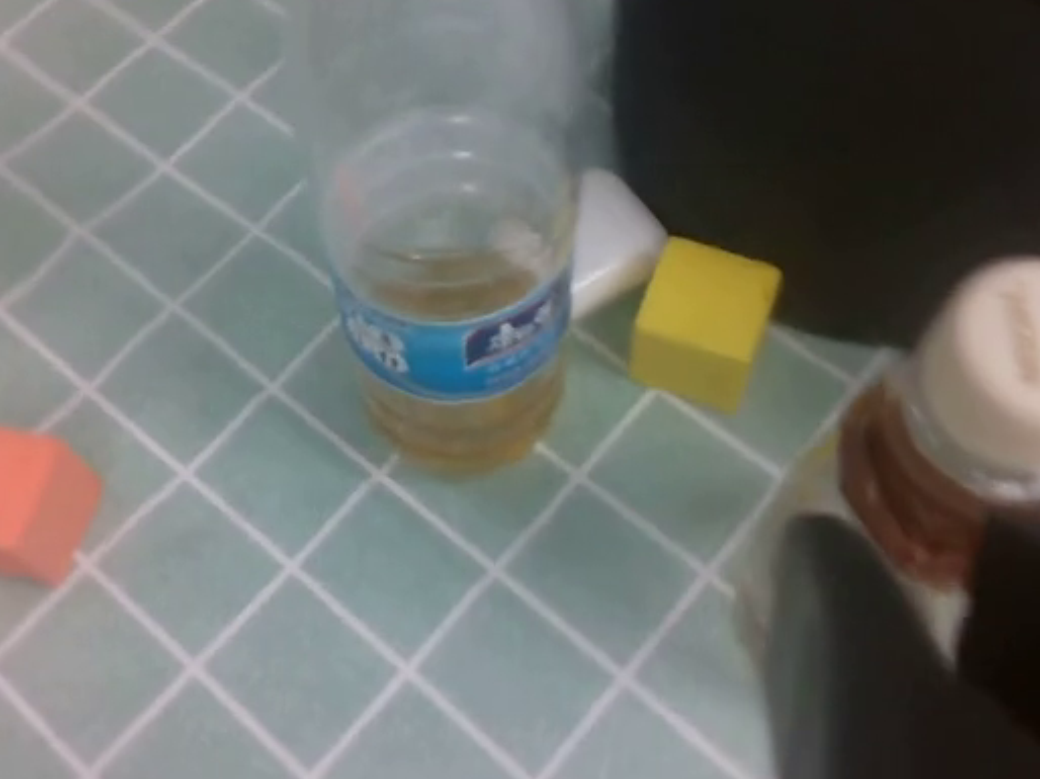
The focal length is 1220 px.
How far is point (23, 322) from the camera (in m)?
0.437
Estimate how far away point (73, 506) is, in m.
0.386
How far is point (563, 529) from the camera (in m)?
0.385
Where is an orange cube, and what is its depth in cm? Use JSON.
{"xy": [5, 504], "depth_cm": 36.1}
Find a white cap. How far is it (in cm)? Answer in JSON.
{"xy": [1016, 347], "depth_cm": 22.0}
